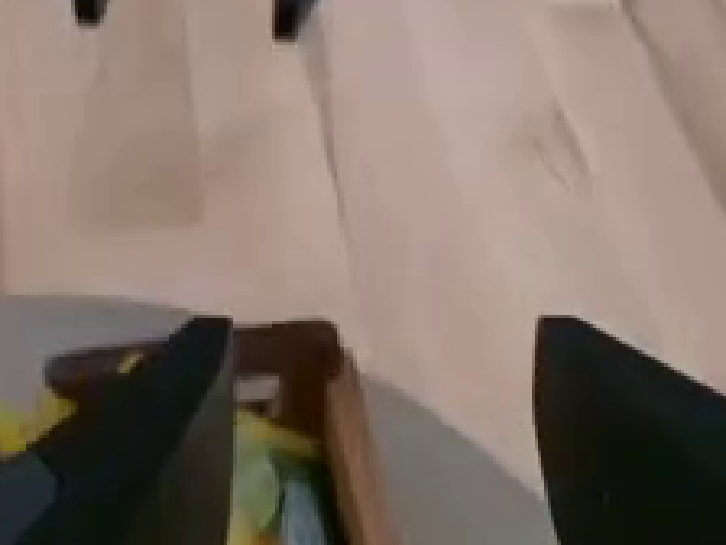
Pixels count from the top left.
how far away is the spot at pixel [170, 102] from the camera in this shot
15.3 in from the camera.
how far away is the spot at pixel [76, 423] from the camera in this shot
3.2 in from the camera.
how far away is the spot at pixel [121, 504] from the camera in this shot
2.7 in from the camera.
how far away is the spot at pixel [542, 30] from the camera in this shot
16.9 in from the camera.
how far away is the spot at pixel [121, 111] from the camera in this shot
15.1 in from the camera.
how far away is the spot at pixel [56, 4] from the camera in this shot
16.6 in from the camera.
